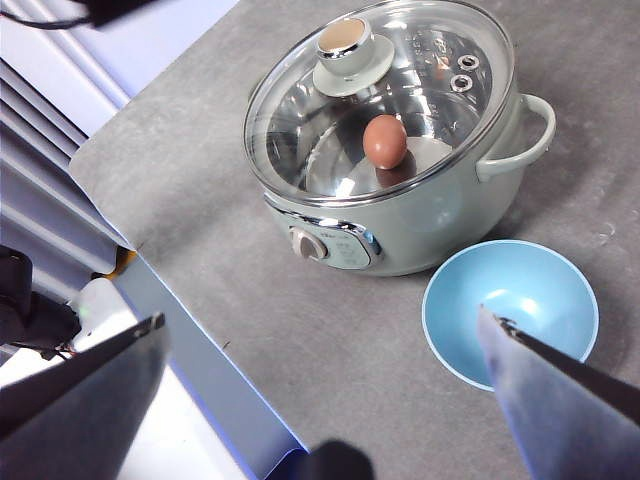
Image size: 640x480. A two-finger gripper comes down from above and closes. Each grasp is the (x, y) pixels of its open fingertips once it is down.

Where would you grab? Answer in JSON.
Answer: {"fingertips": [[492, 322], [605, 314]]}

